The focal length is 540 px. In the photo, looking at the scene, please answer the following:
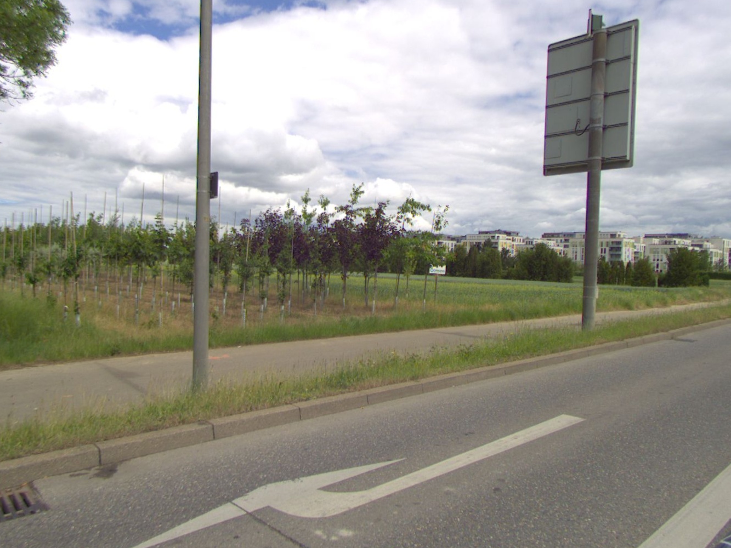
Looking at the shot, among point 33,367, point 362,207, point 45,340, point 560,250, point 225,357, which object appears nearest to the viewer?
point 33,367

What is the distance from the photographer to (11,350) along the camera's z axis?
32.8 feet

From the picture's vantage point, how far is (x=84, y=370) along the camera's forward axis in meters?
9.19

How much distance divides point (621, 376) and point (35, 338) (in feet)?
42.3

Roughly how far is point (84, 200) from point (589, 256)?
18240mm

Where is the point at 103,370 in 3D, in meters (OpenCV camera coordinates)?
(-4.70, 1.68, 9.32)

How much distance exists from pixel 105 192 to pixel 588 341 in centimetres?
1714

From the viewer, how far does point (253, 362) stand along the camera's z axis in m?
10.9

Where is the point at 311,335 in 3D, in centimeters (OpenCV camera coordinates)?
(-157, 169, 1550)

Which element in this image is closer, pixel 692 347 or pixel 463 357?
pixel 463 357

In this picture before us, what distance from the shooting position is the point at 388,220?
25.0 metres

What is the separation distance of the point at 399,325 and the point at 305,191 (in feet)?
50.3

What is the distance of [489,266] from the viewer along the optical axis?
81400 mm

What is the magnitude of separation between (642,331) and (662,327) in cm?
147

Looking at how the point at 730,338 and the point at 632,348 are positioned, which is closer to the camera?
the point at 632,348

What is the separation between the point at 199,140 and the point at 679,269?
69.4 m

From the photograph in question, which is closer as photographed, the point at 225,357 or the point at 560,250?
the point at 225,357

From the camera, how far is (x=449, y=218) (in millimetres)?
25899

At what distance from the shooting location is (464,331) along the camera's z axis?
60.4 feet

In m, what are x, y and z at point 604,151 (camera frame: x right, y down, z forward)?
(5.86, -2.94, 14.34)

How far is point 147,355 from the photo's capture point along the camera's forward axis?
11.3 meters

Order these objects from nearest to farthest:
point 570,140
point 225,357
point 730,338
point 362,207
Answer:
1. point 225,357
2. point 730,338
3. point 570,140
4. point 362,207

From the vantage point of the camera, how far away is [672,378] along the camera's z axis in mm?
8288
